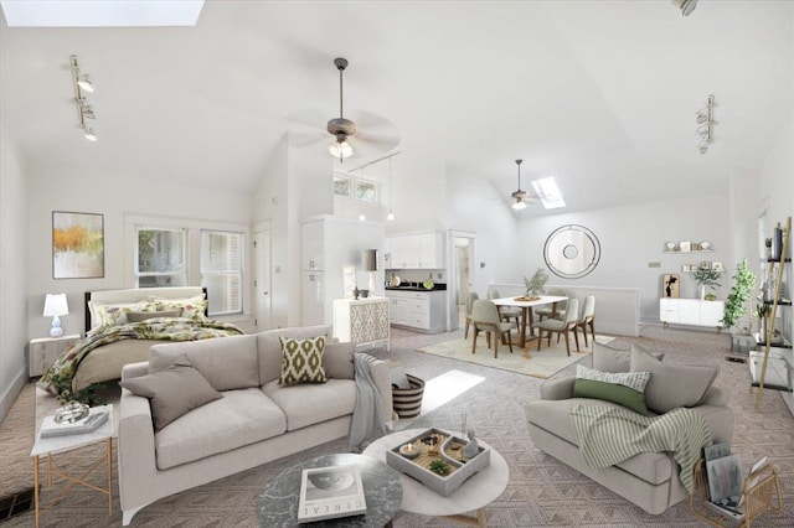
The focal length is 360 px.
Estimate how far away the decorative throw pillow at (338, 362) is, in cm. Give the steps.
Opposite edges: (338, 342), (338, 379)
Actual span: about 32.0 cm
Apparent span = 379 - 342 = 37 px
Depth = focal length * actual span / apparent span = 360 * 32.0 / 37 = 311.4 cm
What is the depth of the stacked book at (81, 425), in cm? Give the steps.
Opposite edges: (39, 430), (109, 416)
Actual span: about 40.6 cm
Apparent span = sqrt((109 - 39)^2 + (430 - 416)^2) = 71 px
Depth = focal length * actual span / apparent span = 360 * 40.6 / 71 = 205.9 cm
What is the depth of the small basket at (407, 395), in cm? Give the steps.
Opposite edges: (407, 373), (407, 418)
Actual span: about 40.9 cm
Apparent span = 418 - 373 = 45 px
Depth = focal length * actual span / apparent span = 360 * 40.9 / 45 = 327.2 cm
